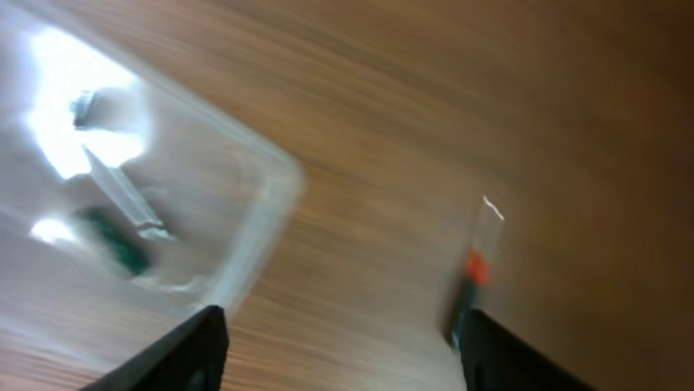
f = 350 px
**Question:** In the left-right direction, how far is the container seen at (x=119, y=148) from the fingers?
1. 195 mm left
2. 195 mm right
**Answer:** 1

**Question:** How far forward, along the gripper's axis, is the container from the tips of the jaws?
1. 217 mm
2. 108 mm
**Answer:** 1

